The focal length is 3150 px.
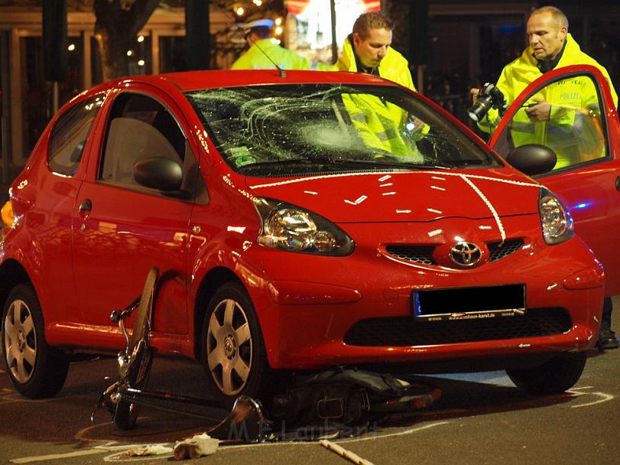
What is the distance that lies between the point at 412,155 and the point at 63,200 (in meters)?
1.90

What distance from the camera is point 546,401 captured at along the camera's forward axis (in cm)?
1394

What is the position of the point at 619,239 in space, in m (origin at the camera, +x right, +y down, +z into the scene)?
(1.63, 0.03, 16.58)

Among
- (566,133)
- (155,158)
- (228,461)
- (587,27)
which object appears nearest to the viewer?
(228,461)

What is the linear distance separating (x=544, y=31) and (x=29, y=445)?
6.45m

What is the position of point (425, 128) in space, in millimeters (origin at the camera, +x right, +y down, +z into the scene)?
(561, -503, 15298)

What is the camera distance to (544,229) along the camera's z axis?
524 inches

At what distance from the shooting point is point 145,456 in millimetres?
11983

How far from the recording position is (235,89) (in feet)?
49.1

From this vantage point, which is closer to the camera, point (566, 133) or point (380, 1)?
point (566, 133)

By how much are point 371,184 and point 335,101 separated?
1.98 m

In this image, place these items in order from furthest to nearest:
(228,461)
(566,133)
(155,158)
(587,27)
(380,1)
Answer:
(587,27) → (380,1) → (566,133) → (155,158) → (228,461)

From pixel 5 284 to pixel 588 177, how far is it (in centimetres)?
312

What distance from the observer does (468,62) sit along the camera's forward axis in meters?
64.4

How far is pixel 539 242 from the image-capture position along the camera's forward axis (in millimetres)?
13142

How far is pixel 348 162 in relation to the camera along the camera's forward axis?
13946 mm

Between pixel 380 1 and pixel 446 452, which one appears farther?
pixel 380 1

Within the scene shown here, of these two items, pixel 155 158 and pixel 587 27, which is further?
pixel 587 27

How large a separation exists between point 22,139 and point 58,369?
4582 centimetres

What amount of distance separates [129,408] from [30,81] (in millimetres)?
47677

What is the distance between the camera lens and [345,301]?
12.3m

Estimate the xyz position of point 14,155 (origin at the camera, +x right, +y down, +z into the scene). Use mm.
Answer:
(-5767, -1498, 61366)

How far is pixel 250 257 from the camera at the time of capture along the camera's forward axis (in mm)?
12562
